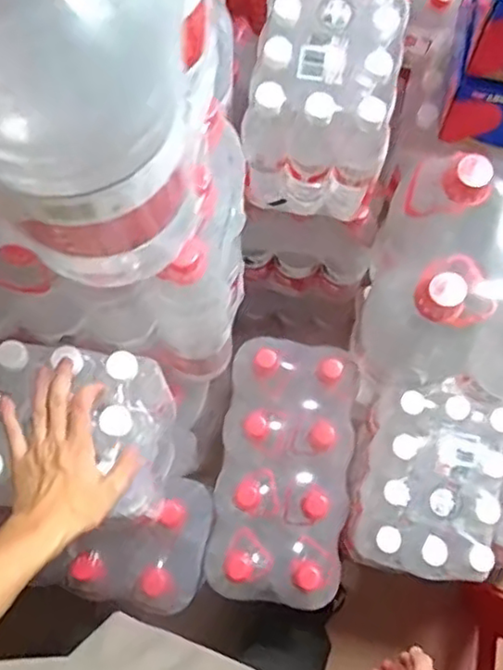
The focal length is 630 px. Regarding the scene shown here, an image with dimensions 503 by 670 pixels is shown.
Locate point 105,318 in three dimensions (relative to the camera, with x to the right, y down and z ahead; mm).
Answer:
(-170, -18, 728)

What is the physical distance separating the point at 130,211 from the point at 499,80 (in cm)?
57.7

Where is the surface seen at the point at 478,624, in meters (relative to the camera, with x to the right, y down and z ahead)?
(0.482, 0.616, 1.313)

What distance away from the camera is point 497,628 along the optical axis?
1.234 m

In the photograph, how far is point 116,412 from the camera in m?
0.653

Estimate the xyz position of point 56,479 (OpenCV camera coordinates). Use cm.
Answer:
(-18.3, 13.6, 58.0)

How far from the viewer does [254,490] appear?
827 mm

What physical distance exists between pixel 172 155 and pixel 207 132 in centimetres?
20.3

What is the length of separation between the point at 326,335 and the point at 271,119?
0.729 metres

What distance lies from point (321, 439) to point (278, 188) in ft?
1.157

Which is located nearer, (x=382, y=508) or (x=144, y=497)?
(x=144, y=497)

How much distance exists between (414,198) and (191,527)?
550 mm

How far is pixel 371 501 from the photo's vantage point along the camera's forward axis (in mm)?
847

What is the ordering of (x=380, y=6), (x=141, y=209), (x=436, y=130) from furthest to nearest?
(x=436, y=130) → (x=380, y=6) → (x=141, y=209)

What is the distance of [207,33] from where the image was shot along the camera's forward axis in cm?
55.6

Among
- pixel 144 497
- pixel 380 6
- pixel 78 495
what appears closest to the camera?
pixel 78 495

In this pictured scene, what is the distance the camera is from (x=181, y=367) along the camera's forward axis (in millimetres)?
792

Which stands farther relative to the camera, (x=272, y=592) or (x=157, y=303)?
(x=272, y=592)

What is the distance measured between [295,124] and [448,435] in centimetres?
44.7

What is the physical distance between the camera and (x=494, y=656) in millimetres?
1205

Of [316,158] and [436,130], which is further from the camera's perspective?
[436,130]

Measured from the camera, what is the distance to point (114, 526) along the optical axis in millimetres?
867

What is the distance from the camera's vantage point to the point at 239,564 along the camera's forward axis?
83.1 centimetres
